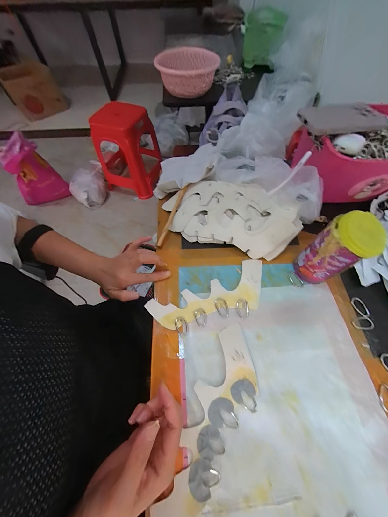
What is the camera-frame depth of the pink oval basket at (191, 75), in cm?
66.9
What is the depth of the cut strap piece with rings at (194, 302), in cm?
32.9
